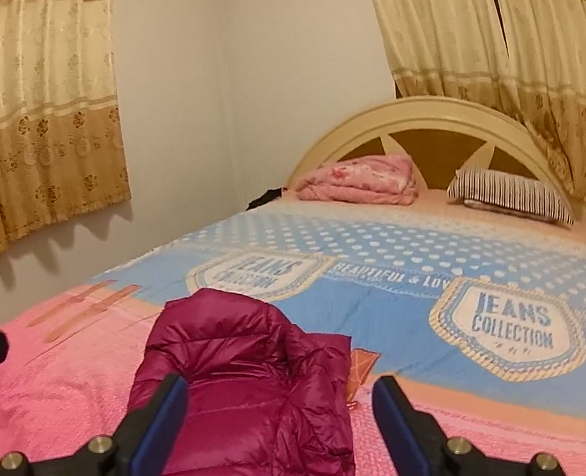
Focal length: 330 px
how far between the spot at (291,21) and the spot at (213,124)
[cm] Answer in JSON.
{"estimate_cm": 94.7}
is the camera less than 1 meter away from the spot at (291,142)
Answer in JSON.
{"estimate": false}
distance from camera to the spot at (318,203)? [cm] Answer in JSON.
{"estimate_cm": 148.8}
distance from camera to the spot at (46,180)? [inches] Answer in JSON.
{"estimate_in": 48.2}
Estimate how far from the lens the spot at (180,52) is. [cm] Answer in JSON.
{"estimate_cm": 190.6}
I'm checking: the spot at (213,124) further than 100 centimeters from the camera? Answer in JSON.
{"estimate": true}
